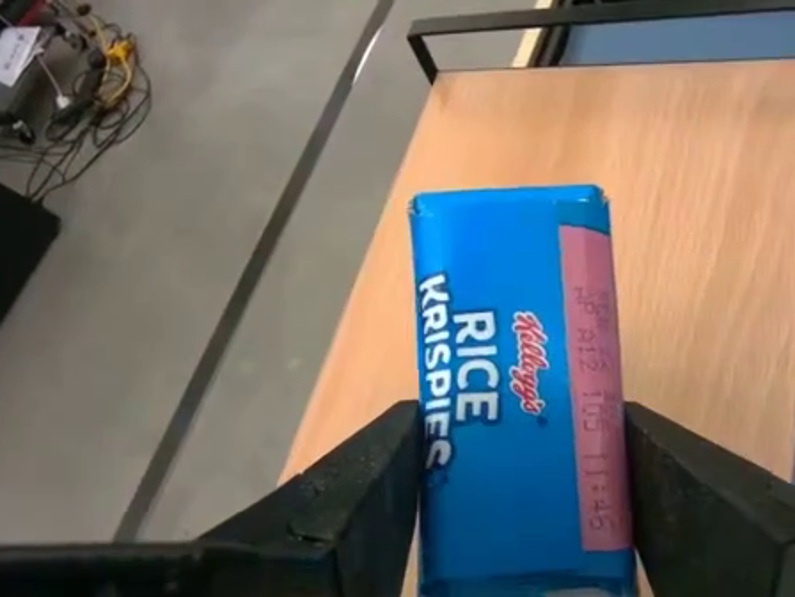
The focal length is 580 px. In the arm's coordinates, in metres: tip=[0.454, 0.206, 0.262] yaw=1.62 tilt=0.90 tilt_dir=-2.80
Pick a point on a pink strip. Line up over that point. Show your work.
Pink strip: at (586, 246)
Going straight down, the gripper lands at: (519, 425)
Error right in the image ≈ 0.018 m
Error up in the image ≈ 0.025 m
Image right, in the arm's axes = (cos(yaw), sin(yaw)) = (cos(1.62), sin(1.62)) = (-0.049, 0.999)
Image up, in the arm's axes = (-sin(yaw), cos(yaw)) = (-0.999, -0.049)
Move = error right * image right + error up * image up = 0.018 * (-0.049, 0.999) + 0.025 * (-0.999, -0.049) = (-0.026, 0.017) m
Goal = tip + move = (0.454, 0.206) + (-0.026, 0.017) = (0.428, 0.223) m
Length of the move = sqrt((-0.026)^2 + 0.017^2) = 0.031 m
Lined up to begin with (within 0.02 m)? 0.031 >= 0.02, so no
